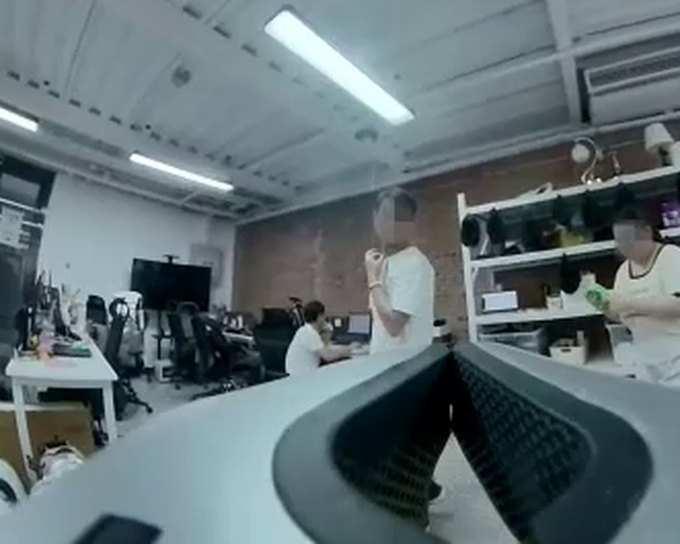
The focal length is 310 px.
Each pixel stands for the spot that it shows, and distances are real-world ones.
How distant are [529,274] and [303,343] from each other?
203.4 cm

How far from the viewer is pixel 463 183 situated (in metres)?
2.879

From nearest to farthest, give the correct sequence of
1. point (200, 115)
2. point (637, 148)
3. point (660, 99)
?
point (660, 99)
point (637, 148)
point (200, 115)

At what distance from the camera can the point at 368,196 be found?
12.250ft

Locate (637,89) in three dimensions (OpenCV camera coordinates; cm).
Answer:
(206.9, -123.6, 126.2)

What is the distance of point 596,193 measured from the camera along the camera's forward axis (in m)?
1.548

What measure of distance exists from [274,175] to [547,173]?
3454mm

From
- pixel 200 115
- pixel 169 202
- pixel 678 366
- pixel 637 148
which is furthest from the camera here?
pixel 169 202

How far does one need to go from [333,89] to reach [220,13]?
1.051 metres

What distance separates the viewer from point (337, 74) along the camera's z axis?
162.9 cm

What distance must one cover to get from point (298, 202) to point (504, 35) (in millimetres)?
3544

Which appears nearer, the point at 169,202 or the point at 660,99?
the point at 660,99

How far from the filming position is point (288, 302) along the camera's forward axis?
4.602m

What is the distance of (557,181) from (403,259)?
1.955 m

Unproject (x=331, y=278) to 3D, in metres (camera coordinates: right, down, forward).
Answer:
(-0.102, 0.077, 4.064)

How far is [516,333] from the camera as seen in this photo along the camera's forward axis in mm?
1987

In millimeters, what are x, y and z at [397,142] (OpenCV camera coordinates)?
(576, -1402, 3177)

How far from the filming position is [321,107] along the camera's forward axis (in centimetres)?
247.1

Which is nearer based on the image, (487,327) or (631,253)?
(631,253)

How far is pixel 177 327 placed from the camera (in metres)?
4.367

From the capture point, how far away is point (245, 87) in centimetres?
239.7

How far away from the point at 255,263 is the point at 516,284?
13.130 ft

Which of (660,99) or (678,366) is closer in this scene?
(678,366)
